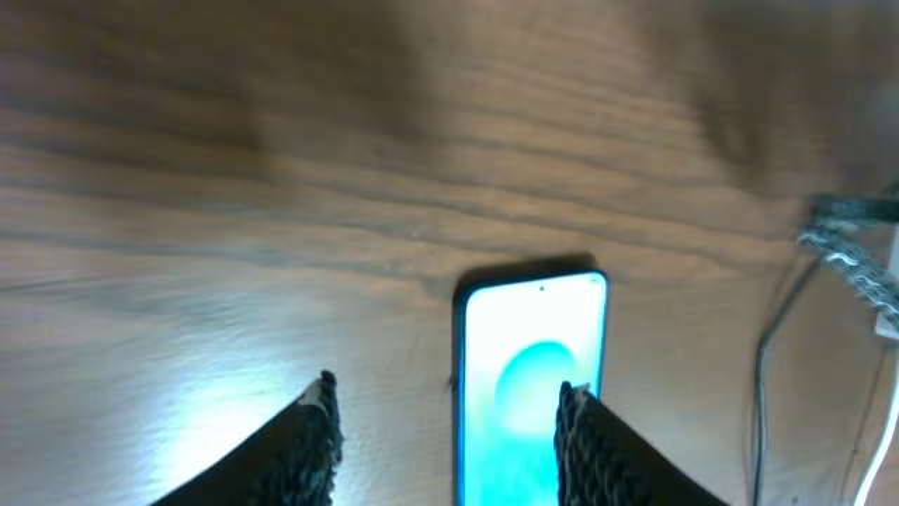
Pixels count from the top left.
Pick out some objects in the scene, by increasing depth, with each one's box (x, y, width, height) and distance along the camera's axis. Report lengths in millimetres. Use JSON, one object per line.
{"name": "smartphone", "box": [454, 268, 156, 238], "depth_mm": 191}
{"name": "black cable", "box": [752, 259, 68, 247], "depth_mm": 302}

